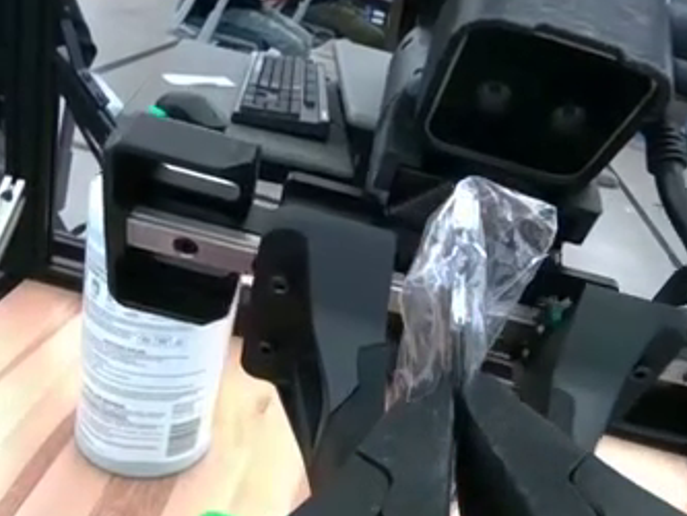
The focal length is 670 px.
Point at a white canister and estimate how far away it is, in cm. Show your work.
Pixel: (151, 358)
Opposite edges: (83, 325), (229, 334)
Apparent size = sqrt((229 - 83)^2 + (334 - 325)^2) = 146 px
Real size: about 9.8 cm
Depth = focal length * real size / apparent size = 670 * 9.8 / 146 = 45.0 cm
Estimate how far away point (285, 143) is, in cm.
105.2
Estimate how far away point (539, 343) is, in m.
0.171
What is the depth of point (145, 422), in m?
0.479
